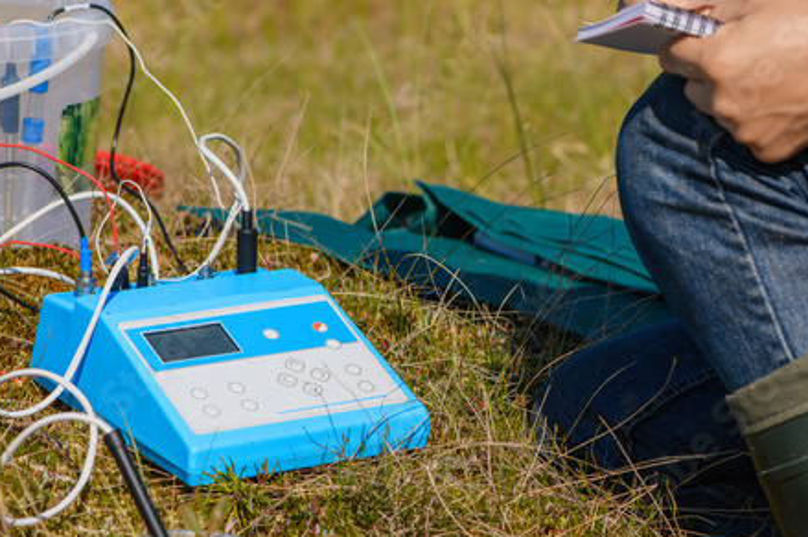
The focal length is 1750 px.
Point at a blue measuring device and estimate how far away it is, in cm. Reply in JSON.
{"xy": [230, 374], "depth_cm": 140.0}
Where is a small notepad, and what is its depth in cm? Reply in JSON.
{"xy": [646, 28], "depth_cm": 123.8}
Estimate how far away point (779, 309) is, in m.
1.235
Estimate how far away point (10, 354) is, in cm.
153.8
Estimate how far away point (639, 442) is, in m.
1.474
